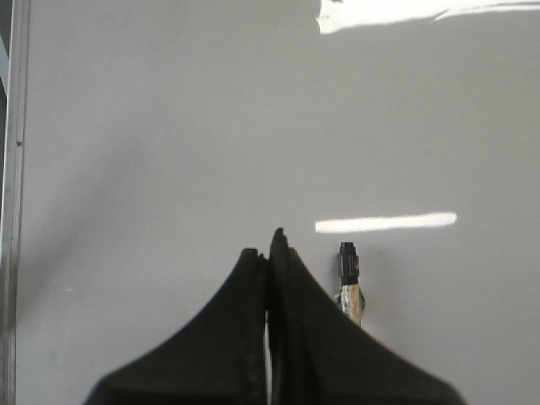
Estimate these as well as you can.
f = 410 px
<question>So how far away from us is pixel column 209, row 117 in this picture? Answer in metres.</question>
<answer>0.466 m</answer>
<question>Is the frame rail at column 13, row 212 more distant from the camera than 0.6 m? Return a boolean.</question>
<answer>false</answer>
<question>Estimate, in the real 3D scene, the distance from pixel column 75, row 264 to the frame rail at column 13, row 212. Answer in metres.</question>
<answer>0.093 m</answer>
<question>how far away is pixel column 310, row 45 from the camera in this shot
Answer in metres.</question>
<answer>0.473 m</answer>
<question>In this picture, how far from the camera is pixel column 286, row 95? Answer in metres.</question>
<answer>0.465 m</answer>
